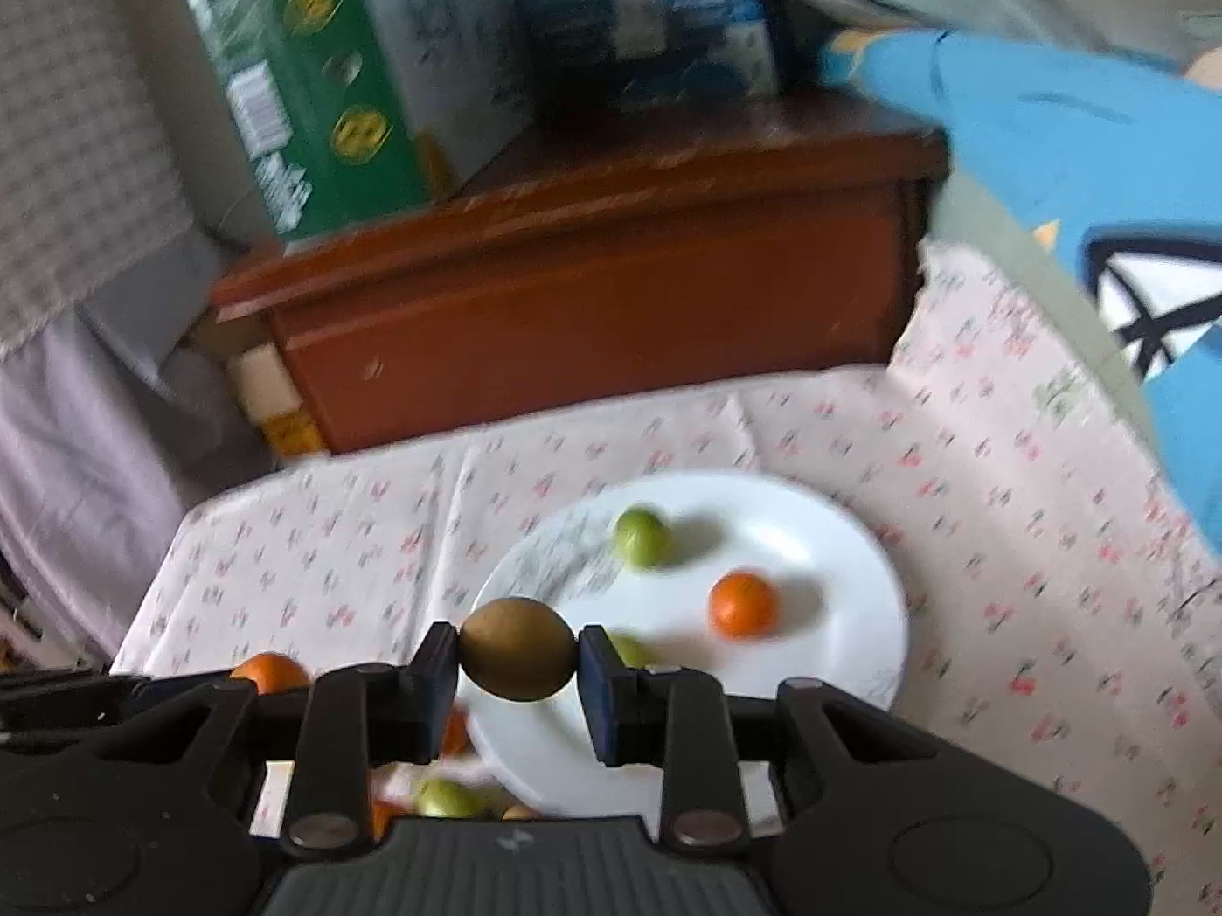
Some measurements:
**Question:** Direction check: does moving the green lime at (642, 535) to the plate at (840, 630) mean going left or right in the image?
A: right
B: left
**Answer:** A

**Question:** Look at the brownish-green fruit at (515, 646). Is the orange at (743, 602) farther from the camera than that, or closer?
A: farther
B: closer
**Answer:** A

**Question:** What displacement of the brownish-green fruit at (515, 646), in camera-frame left/right, up/down and forward/back, would make it coincide with the green lime at (642, 535)?
A: 62 mm right, 9 mm up, 184 mm forward
B: 62 mm left, 9 mm up, 184 mm forward
**Answer:** A

**Question:** Using the brownish-green fruit at (515, 646) as the anchor, say whether the orange at (743, 602) is right or left of it in the image.
A: left
B: right
**Answer:** B

**Question:** Is the green lime skinnier than 16 mm?
A: Yes
B: No
**Answer:** B

**Question:** Using the brownish-green fruit at (515, 646) as the baseline, is the plate at (840, 630) farther from the camera or closer to it?
A: closer
B: farther
**Answer:** B

